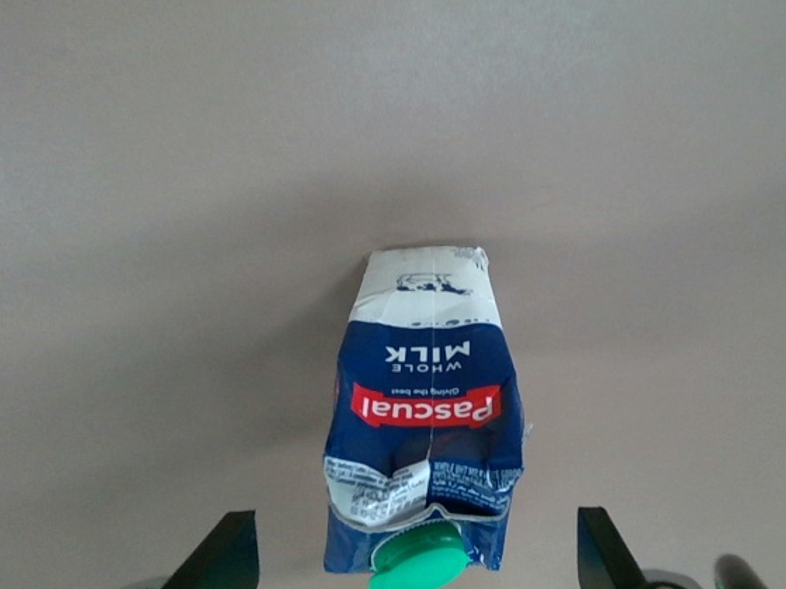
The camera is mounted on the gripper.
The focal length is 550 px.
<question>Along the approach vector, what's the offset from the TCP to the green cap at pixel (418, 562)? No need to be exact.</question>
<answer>1 cm.</answer>
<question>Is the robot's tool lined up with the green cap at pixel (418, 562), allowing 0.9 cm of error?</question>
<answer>Nope.</answer>
